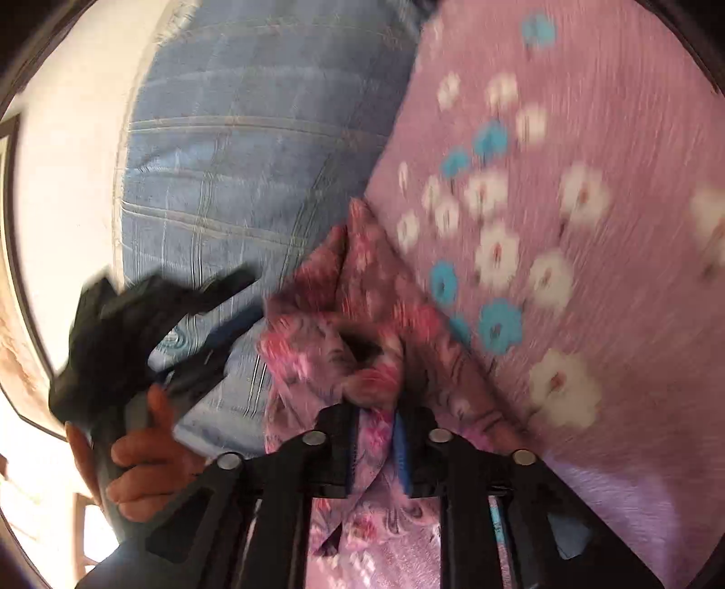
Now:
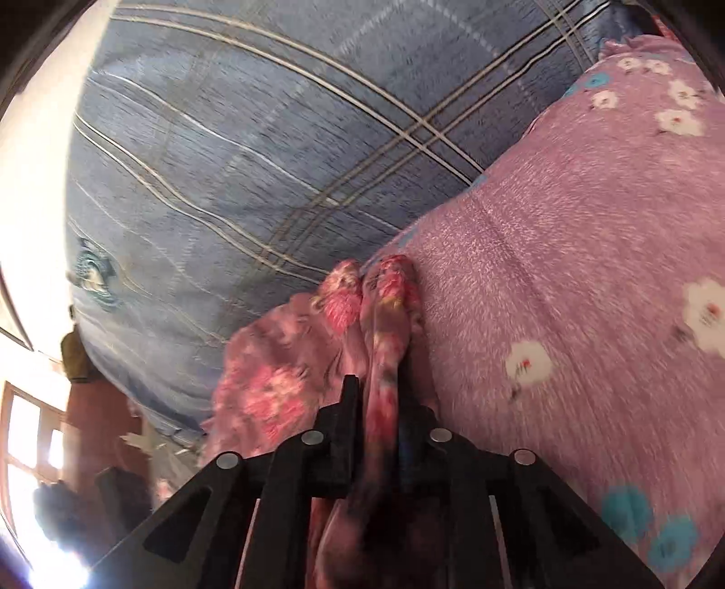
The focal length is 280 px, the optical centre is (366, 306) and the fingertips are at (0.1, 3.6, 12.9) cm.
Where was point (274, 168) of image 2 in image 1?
[281, 187]
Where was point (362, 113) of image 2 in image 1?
[315, 138]
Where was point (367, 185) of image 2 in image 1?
[333, 175]
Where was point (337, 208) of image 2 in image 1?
[323, 194]
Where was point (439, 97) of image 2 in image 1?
[348, 112]
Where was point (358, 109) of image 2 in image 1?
[312, 137]
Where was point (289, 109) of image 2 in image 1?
[278, 152]
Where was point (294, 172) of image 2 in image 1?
[293, 185]
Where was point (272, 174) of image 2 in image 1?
[281, 191]
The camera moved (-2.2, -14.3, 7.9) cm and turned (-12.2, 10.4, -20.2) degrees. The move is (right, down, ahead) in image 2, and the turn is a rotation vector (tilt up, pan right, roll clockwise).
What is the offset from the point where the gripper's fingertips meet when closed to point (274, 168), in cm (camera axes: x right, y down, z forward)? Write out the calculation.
Same point in image 1: (281, 187)
Lens distortion: too large to triangulate
Depth ≈ 16.8 cm
Right of the camera ≈ -6.3 cm
Down from the camera ≈ -9.5 cm
Offset = (right, down, depth) − fingertips = (-6.3, -9.5, 16.8) − (0.1, 3.6, 12.9) = (-6.4, -13.1, 3.9) cm
Between the fingers? no
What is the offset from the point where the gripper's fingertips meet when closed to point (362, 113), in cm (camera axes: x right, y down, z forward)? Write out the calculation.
Same point in image 1: (315, 138)
Lens distortion: too large to triangulate
Depth ≈ 14.1 cm
Right of the camera ≈ -0.2 cm
Down from the camera ≈ -11.8 cm
Offset = (right, down, depth) − fingertips = (-0.2, -11.8, 14.1) − (0.1, 3.6, 12.9) = (-0.3, -15.4, 1.2) cm
Between the fingers? no
